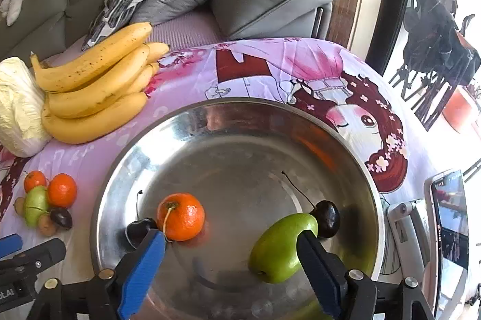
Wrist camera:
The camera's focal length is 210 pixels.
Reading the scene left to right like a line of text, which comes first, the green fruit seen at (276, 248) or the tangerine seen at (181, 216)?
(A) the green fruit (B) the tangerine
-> B
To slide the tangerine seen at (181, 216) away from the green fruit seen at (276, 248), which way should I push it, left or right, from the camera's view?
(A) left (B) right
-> A
